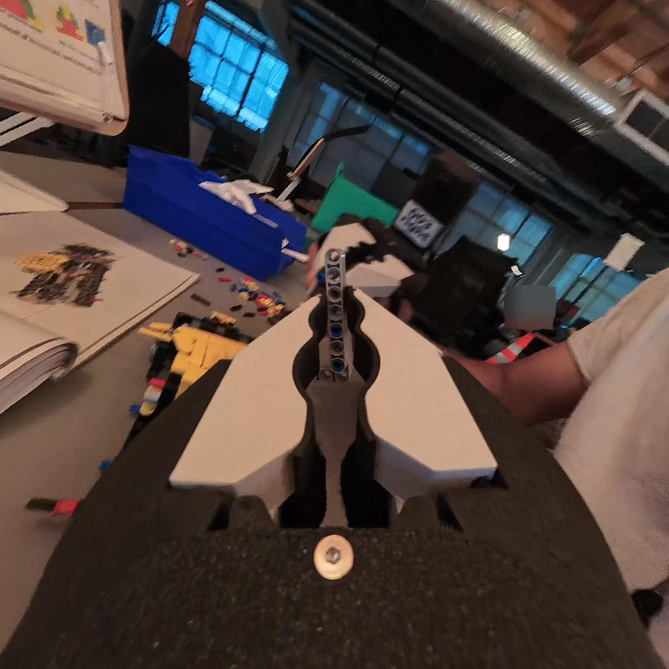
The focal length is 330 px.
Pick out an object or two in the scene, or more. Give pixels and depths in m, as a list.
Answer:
- grey holed beam (335, 307): 0.136 m
- blue bin (202, 208): 0.550 m
- yellow car model (198, 345): 0.235 m
- open instruction book (74, 294): 0.317 m

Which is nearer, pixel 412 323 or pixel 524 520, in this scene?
pixel 524 520

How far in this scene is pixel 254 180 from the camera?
4.155m

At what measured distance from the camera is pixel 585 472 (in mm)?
341

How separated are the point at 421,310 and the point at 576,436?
3.609ft

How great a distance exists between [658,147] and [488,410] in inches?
176.06

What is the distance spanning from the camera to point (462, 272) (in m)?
1.392

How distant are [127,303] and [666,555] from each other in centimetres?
52.8

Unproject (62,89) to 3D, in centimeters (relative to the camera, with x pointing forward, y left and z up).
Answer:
(36.0, 29.3, 26.6)

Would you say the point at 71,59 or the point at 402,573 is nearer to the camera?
the point at 402,573

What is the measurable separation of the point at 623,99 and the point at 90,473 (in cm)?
449.0

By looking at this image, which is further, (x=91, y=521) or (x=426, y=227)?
(x=426, y=227)

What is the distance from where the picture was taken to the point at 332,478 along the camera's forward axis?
0.283 meters

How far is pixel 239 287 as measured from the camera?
0.531 metres

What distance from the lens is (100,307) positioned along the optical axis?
32.0 centimetres

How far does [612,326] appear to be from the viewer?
1.323 ft

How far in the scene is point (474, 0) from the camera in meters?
2.746

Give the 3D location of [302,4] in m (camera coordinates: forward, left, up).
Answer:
(4.624, 0.449, 4.709)
